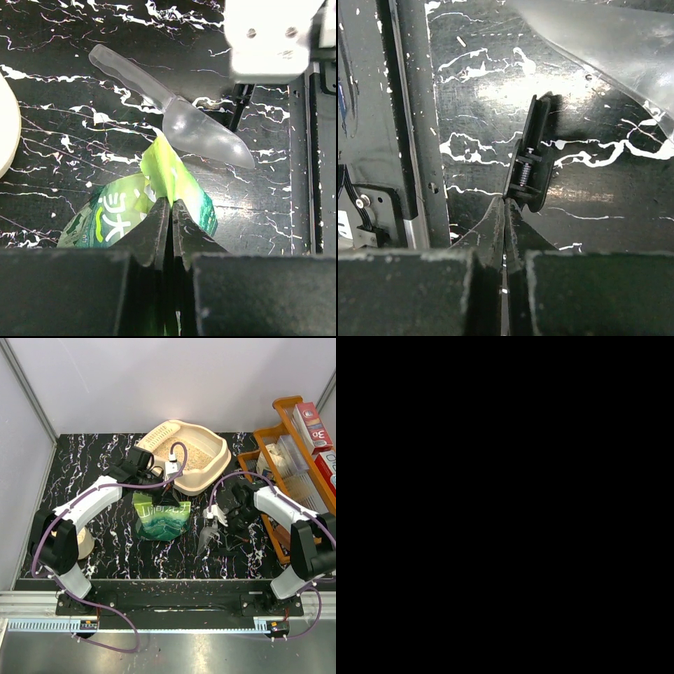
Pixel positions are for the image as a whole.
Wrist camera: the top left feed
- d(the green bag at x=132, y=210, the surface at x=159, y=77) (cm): 22.7
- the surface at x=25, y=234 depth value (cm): 28.4
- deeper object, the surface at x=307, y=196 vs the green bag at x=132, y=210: surface at x=307, y=196
